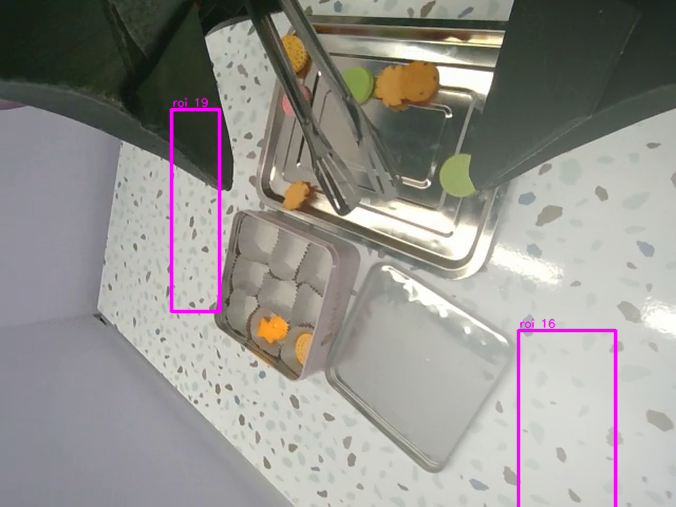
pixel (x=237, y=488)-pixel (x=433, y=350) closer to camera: pixel (x=433, y=350)
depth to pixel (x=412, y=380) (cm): 47.8
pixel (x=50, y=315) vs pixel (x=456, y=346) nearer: pixel (x=456, y=346)
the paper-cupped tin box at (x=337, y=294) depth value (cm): 50.3
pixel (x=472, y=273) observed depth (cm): 42.3
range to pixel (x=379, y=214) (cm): 49.3
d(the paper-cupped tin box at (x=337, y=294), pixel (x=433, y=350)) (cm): 12.9
